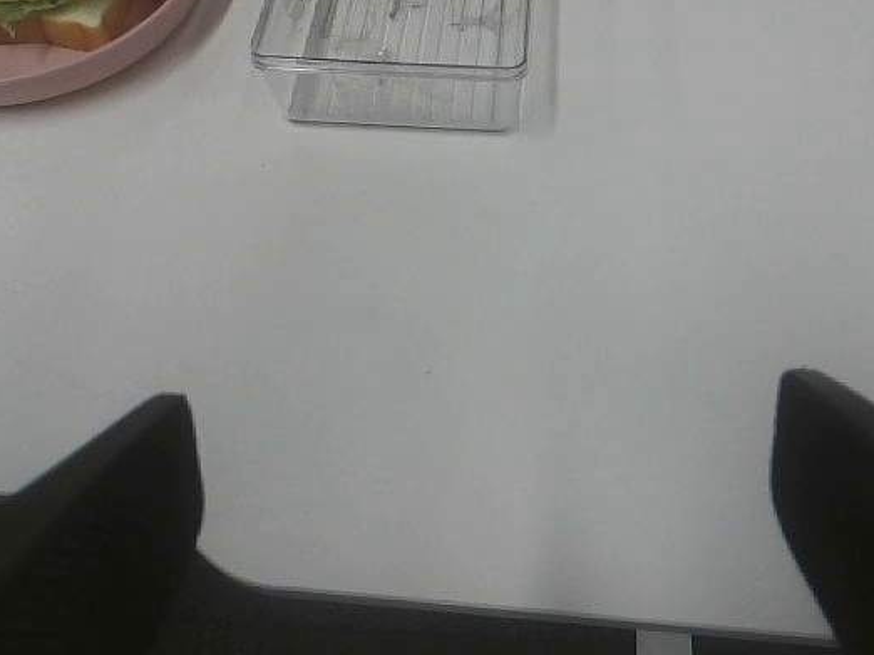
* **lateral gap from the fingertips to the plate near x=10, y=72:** 0.23 meters left
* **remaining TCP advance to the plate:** 0.34 meters
